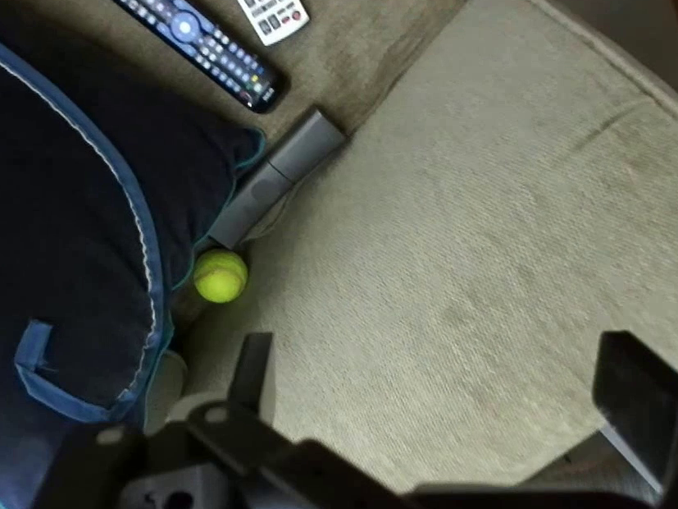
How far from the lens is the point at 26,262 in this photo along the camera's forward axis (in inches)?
17.08

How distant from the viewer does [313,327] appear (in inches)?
21.78

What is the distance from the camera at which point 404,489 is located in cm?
52.6

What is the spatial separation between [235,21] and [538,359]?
0.412m

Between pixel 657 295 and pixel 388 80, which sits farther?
pixel 388 80

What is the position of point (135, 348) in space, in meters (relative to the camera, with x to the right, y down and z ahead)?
(-0.169, 0.078, 0.492)

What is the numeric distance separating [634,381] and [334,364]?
0.401 metres

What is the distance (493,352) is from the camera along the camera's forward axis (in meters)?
0.473

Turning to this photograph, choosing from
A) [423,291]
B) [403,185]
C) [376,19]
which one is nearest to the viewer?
[423,291]

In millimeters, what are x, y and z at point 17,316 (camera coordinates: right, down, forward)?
(-233, 45, 430)

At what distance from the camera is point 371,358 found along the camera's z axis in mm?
510

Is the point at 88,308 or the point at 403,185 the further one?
the point at 403,185

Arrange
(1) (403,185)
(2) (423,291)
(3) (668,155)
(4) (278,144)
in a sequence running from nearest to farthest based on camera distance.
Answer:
(3) (668,155), (2) (423,291), (1) (403,185), (4) (278,144)

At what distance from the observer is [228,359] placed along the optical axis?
64.2 centimetres

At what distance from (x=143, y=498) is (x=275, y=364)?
46.9 centimetres

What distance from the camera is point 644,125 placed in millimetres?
442

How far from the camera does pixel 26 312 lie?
43.3 cm

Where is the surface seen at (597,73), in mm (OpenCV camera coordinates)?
(198, -138, 470)

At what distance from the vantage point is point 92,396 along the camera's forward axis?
0.465 m

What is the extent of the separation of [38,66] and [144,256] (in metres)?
0.174

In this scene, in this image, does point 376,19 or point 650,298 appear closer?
point 650,298

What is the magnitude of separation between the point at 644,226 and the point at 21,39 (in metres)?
0.502

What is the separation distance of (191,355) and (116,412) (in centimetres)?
24.7
